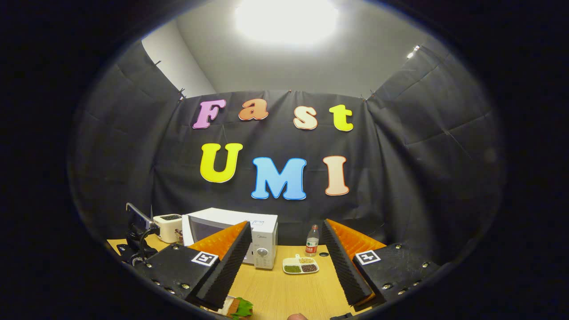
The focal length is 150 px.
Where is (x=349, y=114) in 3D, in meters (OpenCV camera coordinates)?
(0.534, -0.459, 1.060)

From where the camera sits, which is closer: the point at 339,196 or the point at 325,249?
the point at 325,249

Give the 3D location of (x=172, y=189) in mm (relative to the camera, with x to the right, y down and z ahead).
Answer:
(-883, 231, 842)

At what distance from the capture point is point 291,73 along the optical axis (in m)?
1.987

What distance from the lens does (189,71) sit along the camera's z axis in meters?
1.483

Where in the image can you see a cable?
[143, 235]

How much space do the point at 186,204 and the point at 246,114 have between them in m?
0.916

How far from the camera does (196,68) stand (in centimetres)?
159.7

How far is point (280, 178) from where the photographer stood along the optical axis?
910 mm

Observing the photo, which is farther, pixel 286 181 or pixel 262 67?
pixel 262 67

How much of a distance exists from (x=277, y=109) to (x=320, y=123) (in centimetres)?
36.3

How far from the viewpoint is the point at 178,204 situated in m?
0.824

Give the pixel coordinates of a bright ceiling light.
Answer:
(284, 20)

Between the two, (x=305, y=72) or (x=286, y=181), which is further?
(x=305, y=72)

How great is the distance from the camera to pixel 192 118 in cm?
102.7

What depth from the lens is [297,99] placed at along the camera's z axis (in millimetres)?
1102

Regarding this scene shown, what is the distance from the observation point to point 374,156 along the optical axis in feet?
2.944

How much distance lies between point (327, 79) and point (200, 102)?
6.697 feet

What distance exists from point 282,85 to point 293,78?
27.9 centimetres
